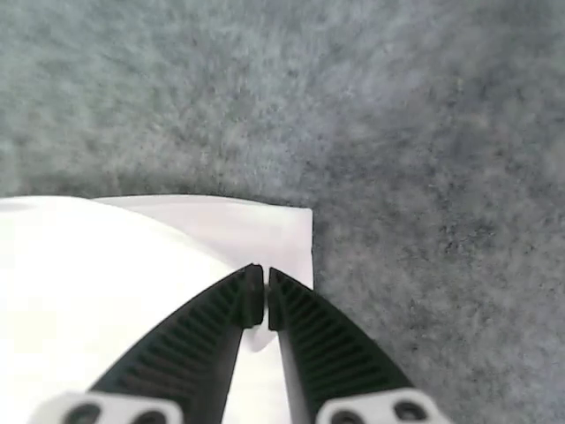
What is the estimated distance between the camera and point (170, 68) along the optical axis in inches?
5.35

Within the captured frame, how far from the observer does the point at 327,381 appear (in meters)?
0.08

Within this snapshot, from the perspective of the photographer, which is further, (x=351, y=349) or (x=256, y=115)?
(x=256, y=115)

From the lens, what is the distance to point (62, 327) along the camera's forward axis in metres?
0.15

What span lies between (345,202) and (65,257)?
0.10 metres

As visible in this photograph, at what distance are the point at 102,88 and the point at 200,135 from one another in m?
0.04

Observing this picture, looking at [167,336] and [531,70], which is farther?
[531,70]

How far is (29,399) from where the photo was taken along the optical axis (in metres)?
0.16

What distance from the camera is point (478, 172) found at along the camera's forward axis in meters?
0.15

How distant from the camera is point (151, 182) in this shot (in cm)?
14.5

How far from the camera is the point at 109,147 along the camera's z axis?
141mm

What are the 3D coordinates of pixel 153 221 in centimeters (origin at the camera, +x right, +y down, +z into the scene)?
(-4.9, 0.3, 14.2)

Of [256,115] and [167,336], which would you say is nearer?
[167,336]

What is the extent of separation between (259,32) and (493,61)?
0.08m

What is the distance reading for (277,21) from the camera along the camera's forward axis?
13.3 cm

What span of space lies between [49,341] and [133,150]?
3.15 inches

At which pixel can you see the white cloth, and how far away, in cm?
(133, 265), 14.6 cm

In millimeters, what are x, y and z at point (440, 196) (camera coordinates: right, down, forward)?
(57, -6, 152)
